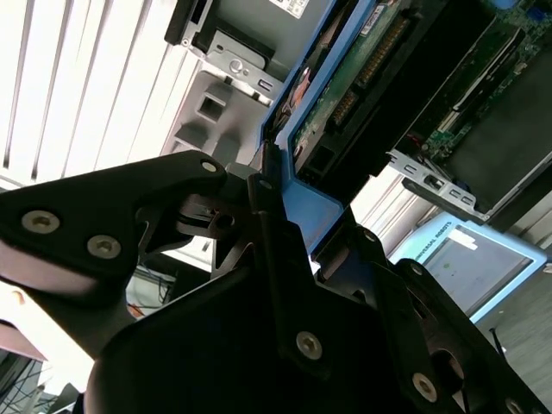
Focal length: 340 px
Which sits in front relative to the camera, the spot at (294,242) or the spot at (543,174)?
The spot at (294,242), I think.
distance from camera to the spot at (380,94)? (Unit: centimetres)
12.2 cm or so.
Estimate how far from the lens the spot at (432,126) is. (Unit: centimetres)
Roughly 37.4 cm.
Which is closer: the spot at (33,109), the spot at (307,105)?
Looks like the spot at (307,105).
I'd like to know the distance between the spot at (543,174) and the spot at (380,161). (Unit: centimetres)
Best guess: 27.0 cm.
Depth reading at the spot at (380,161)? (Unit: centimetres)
Around 13.3 cm.
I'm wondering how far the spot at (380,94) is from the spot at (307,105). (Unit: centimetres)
Around 4.2 cm.
